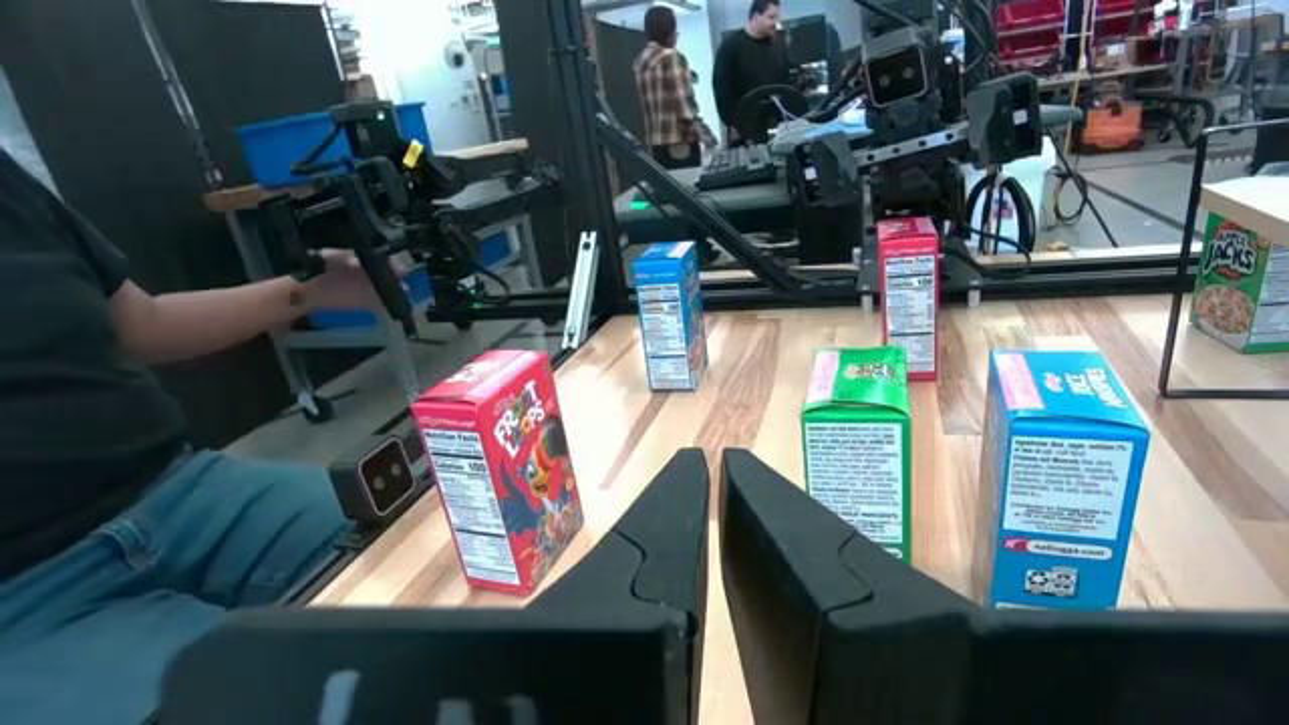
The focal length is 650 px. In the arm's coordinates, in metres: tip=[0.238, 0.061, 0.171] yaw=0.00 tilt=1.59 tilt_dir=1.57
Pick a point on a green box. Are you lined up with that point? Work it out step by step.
Green box: pixel (856, 431)
Going straight down, the gripper lands: below the image
Gap right in the image ~ 0.060 m
Gap up in the image ~ 0.138 m
Image right, in the arm's axes = (cos(yaw), sin(yaw)) = (cos(0.00), sin(0.00)) = (1.000, 0.000)
Image up, in the arm's axes = (-sin(yaw), cos(yaw)) = (0.000, 1.000)
Move = gap right * image right + gap up * image up = 0.060 * (1.000, 0.000) + 0.138 * (0.000, 1.000) = (0.060, 0.138) m
Target = tip + move = (0.238, 0.061) + (0.060, 0.138) = (0.298, 0.199) m
Length of the move = sqrt(0.060**2 + 0.138**2) = 0.150 m
Lined up (within 0.02 m)? 0.150 >= 0.02, so no
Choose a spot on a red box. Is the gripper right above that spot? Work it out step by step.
Red box: pixel (490, 423)
Going straight down, the gripper lands: below the image
Gap right in the image ~ -0.105 m
Gap up in the image ~ 0.204 m
Image right, in the arm's axes = (cos(yaw), sin(yaw)) = (cos(0.00), sin(0.00)) = (1.000, 0.000)
Image up, in the arm's axes = (-sin(yaw), cos(yaw)) = (0.000, 1.000)
Move = gap right * image right + gap up * image up = -0.105 * (1.000, 0.000) + 0.204 * (0.000, 1.000) = (-0.105, 0.204) m
Target = tip + move = (0.238, 0.061) + (-0.105, 0.204) = (0.133, 0.265) m
Length of the move = sqrt((-0.105)**2 + 0.204**2) = 0.229 m
Lined up (within 0.02 m)? 0.229 >= 0.02, so no
